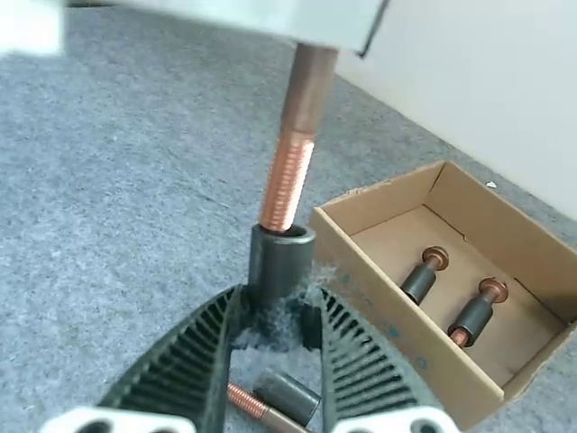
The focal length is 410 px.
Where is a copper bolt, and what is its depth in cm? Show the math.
Position in the image: (435, 256)
Edge pixels: (422, 258), (448, 258)
Apparent size = 448 - 422 = 26 px
True size ≈ 1.9 cm
Distance = focal length * true size / apparent size = 410 * 1.9 / 26 = 30.0 cm
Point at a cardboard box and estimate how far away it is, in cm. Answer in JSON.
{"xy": [375, 230], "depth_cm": 34.6}
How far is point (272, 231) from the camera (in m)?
0.110
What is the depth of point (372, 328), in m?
0.102
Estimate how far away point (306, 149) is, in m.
0.110
